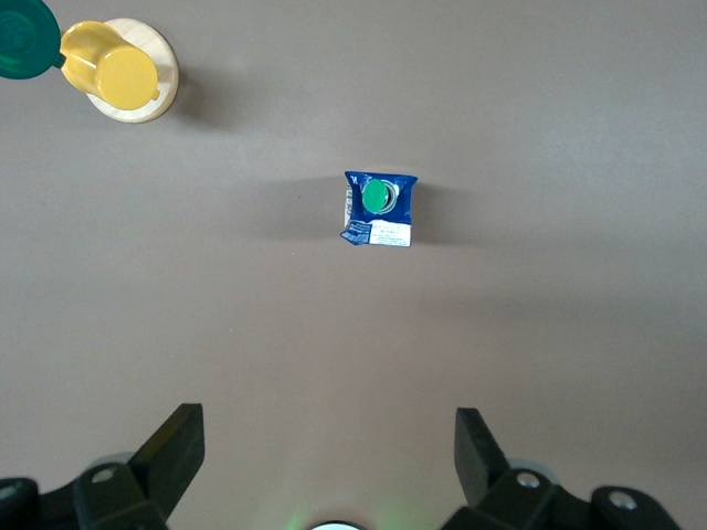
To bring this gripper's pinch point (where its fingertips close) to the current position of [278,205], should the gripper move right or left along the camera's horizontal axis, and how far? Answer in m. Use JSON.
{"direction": "left", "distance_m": 0.100}

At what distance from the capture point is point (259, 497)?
70.2 centimetres

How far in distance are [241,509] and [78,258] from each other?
47.7 cm

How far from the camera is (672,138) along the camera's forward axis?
0.571 metres

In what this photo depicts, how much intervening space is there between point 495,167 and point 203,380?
0.535m

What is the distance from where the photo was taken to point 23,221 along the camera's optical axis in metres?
0.621

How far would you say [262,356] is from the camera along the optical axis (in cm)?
65.2

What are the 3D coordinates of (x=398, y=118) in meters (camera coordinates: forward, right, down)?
(0.577, 0.056, -0.204)

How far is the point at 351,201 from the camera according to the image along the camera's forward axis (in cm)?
41.1

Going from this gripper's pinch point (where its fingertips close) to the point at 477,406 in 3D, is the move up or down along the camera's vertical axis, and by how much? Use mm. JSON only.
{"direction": "down", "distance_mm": 149}

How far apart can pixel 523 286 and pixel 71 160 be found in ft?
2.197

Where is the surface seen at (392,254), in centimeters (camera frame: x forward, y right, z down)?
(61.4, 5.1, -2.2)

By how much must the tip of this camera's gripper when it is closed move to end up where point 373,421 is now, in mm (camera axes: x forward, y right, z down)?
(503, 37, 174)

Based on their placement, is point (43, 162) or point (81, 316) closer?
point (43, 162)

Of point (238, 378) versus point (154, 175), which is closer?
point (154, 175)

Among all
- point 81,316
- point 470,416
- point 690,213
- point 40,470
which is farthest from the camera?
point 40,470

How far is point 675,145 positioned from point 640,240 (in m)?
0.133

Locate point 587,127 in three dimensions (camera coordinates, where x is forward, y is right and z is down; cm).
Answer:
(57.1, 31.0, -19.2)

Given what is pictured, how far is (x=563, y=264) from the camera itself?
23.93 inches

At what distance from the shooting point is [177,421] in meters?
0.134

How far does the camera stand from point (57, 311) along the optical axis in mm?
648

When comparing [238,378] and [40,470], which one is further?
[40,470]

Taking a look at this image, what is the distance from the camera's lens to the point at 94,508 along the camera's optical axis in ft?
0.301

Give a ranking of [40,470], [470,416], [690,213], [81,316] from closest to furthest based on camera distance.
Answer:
1. [470,416]
2. [690,213]
3. [81,316]
4. [40,470]

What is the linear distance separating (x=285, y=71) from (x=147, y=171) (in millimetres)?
240

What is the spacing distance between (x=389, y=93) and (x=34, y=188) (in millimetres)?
523

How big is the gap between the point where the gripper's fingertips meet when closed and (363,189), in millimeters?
276
